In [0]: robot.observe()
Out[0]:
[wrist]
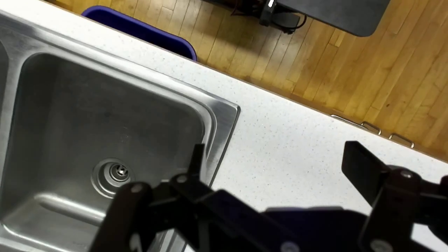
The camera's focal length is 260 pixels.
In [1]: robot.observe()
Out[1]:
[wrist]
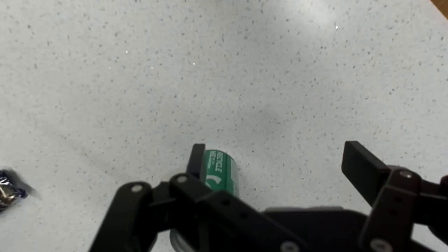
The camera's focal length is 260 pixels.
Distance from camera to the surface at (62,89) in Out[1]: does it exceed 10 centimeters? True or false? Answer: True.
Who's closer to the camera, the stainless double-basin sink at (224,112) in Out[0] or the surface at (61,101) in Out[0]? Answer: The stainless double-basin sink at (224,112) in Out[0].
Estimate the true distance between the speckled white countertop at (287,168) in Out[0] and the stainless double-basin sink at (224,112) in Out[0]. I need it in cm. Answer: 17.3 centimeters.
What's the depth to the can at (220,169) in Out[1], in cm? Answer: 25.1 centimeters.
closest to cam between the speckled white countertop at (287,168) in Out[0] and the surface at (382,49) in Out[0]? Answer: The speckled white countertop at (287,168) in Out[0].
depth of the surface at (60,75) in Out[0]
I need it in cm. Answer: 57.1 centimeters.
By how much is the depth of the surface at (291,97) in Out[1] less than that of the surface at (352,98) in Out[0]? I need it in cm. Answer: 104.3 centimeters.
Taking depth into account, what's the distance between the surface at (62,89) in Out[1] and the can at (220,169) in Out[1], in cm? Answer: 18.3 centimeters.
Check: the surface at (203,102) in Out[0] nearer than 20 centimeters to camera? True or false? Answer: False.
